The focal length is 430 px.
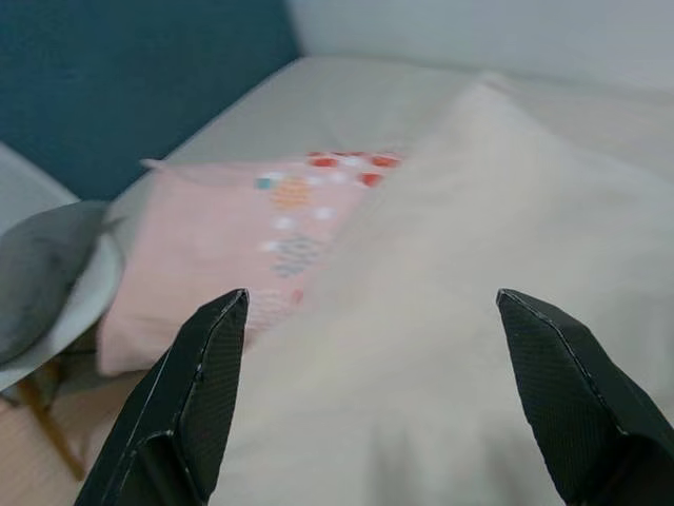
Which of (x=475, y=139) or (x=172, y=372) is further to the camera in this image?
(x=475, y=139)

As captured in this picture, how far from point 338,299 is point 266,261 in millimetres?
176

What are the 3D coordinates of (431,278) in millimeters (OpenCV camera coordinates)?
(81, 27, 370)

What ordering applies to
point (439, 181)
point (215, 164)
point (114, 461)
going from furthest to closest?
point (215, 164), point (439, 181), point (114, 461)

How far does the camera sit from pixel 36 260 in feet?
2.65

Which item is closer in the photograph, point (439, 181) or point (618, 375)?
point (618, 375)

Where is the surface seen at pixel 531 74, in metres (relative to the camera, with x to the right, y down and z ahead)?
(0.395, -0.352, 0.869)

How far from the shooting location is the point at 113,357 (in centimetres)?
61.0

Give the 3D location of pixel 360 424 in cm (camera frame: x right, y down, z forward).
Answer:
(1.7, 13.4, 32.3)

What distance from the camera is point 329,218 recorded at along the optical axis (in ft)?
1.79

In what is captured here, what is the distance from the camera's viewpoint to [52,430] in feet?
3.17

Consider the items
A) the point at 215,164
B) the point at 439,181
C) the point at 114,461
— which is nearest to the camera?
the point at 114,461

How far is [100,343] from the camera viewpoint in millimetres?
623

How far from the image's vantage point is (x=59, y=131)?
0.93m

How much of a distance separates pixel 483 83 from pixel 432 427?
16.60 inches

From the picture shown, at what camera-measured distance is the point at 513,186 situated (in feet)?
1.35

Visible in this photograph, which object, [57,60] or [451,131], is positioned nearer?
[451,131]

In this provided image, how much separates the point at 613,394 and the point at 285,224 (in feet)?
1.65

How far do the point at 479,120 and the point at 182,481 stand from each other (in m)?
0.49

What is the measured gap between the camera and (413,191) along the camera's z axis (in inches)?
17.62

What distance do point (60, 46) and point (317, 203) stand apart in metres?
0.71

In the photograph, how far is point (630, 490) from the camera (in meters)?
0.07
